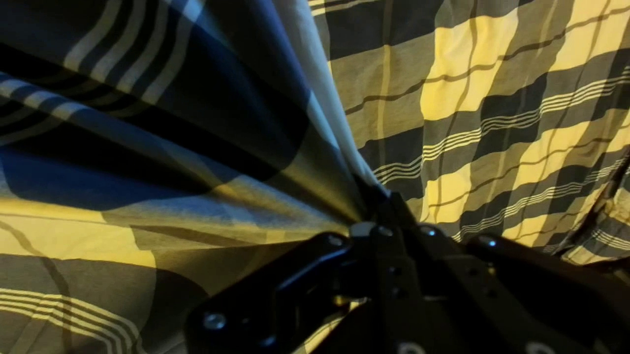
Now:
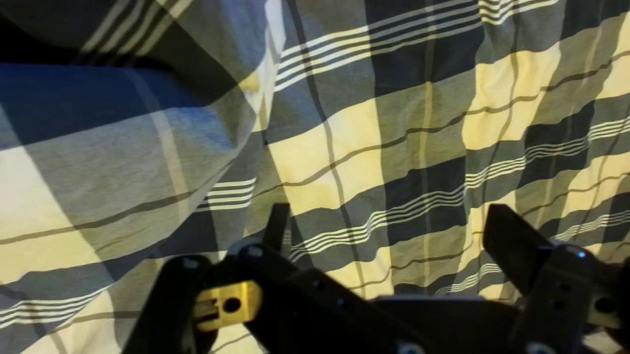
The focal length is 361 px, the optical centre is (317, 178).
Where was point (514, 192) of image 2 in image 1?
[469, 165]
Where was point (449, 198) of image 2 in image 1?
[406, 170]
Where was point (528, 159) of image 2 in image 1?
[484, 131]
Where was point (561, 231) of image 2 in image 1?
[512, 203]
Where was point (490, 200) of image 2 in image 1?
[446, 173]
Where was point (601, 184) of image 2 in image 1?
[549, 157]
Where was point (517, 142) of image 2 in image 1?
[474, 113]
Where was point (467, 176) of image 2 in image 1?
[425, 147]
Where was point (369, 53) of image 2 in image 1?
[323, 9]
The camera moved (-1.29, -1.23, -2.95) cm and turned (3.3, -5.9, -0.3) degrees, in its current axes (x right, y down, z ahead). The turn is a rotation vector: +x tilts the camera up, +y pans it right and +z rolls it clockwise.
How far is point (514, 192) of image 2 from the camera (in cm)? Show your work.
Match in image 1: (469, 165)
Lens distortion: small
Without the rotation = (469, 165) rotated by (-3.3, 5.9, 0.3) degrees = (515, 187)
Disparity in y = 187 - 192 = -5 px, too small to triangulate
Depth ≈ 69.6 cm
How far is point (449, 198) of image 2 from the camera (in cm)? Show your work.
Match in image 1: (406, 170)
Lens distortion: small
Without the rotation = (406, 170) rotated by (-3.3, 5.9, 0.3) degrees = (447, 191)
Disparity in y = 191 - 198 = -7 px, too small to triangulate
Depth ≈ 62.4 cm
